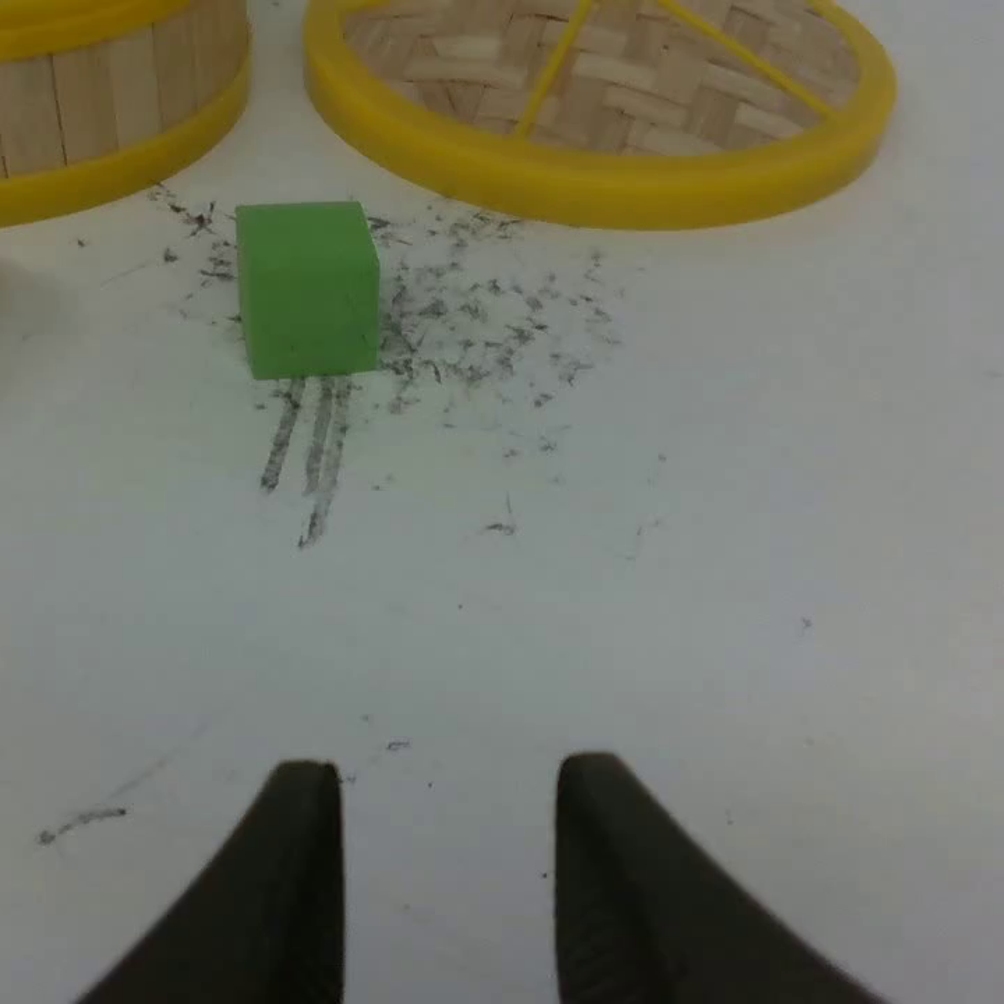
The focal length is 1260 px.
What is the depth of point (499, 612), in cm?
28.6
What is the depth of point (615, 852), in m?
0.095
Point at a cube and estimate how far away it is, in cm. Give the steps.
Pixel: (308, 267)
Endpoints: (305, 204), (312, 374)
Apparent size = sqrt((312 - 305)**2 + (374 - 204)**2) = 170 px
True size ~ 4.5 cm
Distance = focal length * true size / apparent size = 1260 * 4.5 / 170 = 33.4 cm
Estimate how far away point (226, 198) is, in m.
0.413
